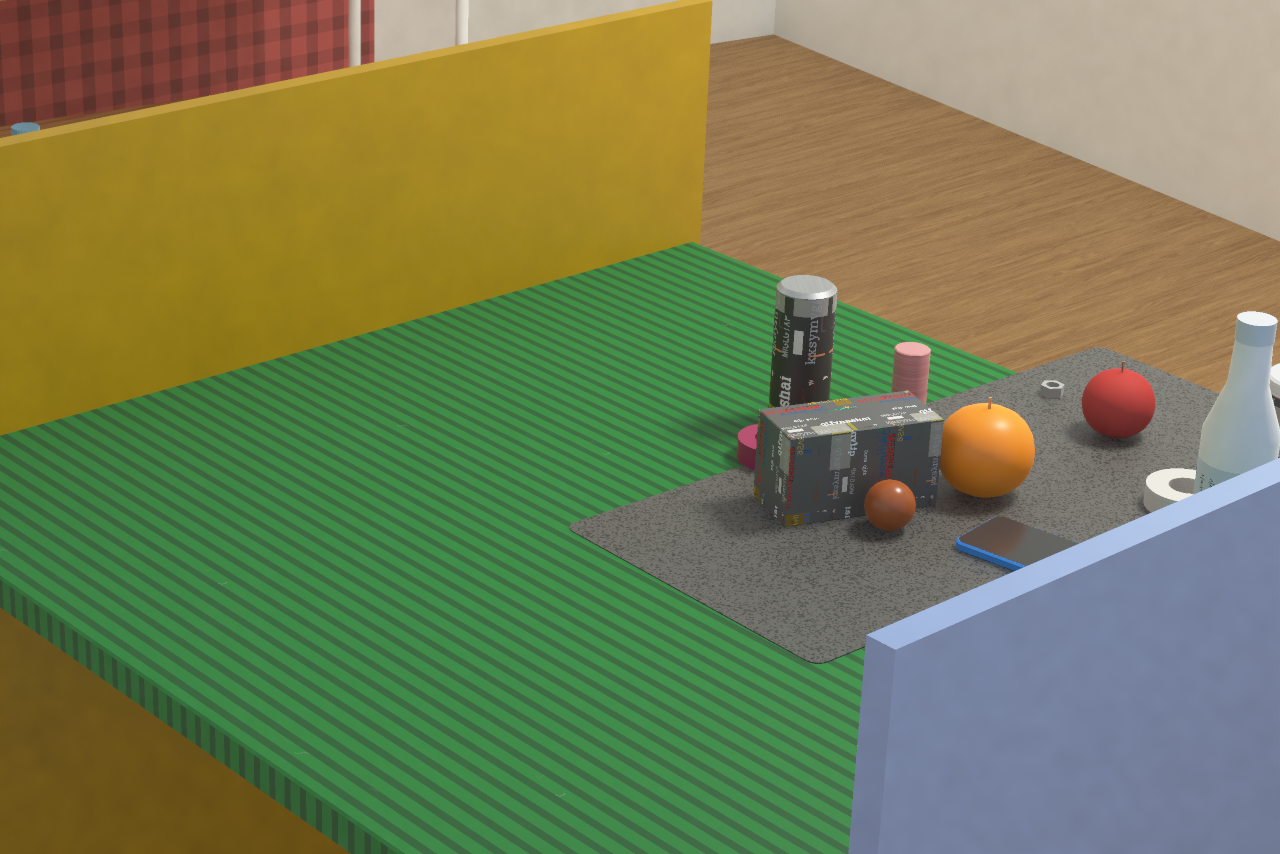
1. Along the viewing direction, how far away is the box @ 844,455 (metres)?
Estimated at 2.24 meters.
2. Find the depth of the nut @ 1052,389. (in metres)
The depth is 2.51 meters.
3. I need to know if the cylinder @ 911,369 is closer than 1 meter to the camera. Return a boolean.
False
